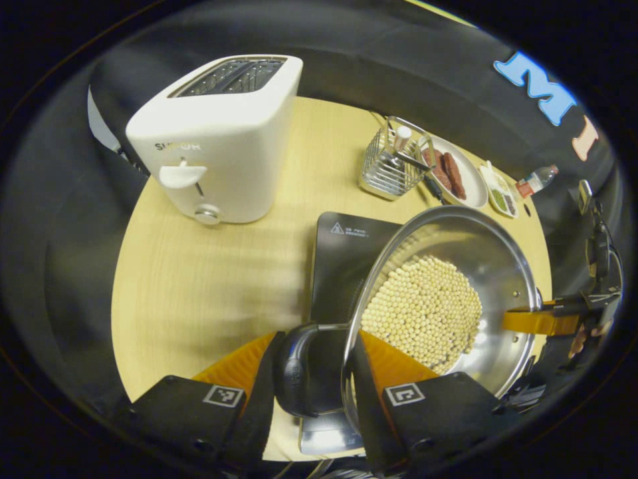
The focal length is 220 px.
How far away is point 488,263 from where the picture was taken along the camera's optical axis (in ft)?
0.704

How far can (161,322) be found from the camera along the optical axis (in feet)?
0.603

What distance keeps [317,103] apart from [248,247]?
39.7 cm

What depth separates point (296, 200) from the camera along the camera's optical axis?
0.942 ft

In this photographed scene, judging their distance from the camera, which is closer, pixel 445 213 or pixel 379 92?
pixel 445 213

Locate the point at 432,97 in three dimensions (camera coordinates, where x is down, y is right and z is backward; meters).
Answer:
(-0.410, 0.296, -0.363)

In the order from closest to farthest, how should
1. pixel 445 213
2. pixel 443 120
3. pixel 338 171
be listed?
pixel 445 213
pixel 338 171
pixel 443 120

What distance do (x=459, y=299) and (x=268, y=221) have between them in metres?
0.276

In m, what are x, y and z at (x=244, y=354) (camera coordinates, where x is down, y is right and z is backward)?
(0.079, -0.044, -0.105)

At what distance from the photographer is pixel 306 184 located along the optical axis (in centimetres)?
30.1

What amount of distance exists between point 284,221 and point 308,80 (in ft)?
1.357

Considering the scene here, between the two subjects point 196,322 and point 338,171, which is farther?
point 338,171

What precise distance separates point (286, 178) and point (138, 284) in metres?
0.266

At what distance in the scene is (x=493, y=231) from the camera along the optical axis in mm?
189

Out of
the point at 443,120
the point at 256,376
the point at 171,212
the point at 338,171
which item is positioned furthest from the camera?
the point at 443,120

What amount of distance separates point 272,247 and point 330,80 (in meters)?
0.459

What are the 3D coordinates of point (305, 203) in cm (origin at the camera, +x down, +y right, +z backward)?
(-5.6, -1.9, -28.9)

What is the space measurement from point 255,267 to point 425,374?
214mm

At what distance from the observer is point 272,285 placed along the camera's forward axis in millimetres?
239

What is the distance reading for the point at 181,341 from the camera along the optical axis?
184mm

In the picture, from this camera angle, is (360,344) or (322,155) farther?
(322,155)

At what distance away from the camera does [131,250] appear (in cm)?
20.1

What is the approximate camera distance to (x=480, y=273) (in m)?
0.226
